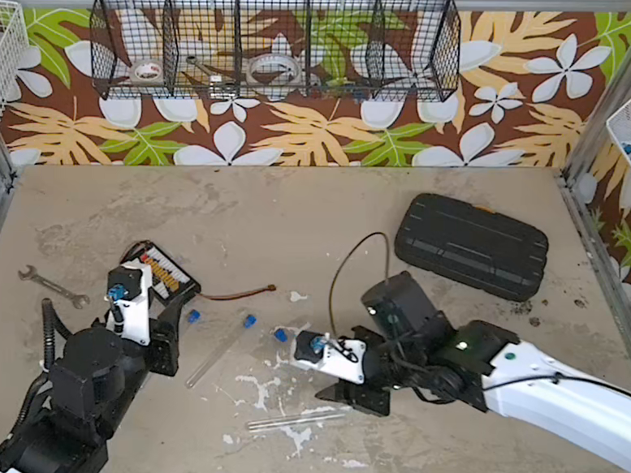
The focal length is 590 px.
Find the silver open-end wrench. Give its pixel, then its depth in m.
(76, 299), 1.031 m
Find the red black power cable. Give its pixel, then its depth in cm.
(273, 286), 104.8 cm
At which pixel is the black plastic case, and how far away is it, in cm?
(442, 237), 105.0 cm
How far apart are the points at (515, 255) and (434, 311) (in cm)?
44.6
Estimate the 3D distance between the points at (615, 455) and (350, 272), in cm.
60.1
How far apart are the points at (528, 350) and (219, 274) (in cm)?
59.5
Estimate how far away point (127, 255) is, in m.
1.08
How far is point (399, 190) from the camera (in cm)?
120.7
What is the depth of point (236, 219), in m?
1.16
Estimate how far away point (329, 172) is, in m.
1.24
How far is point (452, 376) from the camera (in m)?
0.59
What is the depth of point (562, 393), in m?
0.53
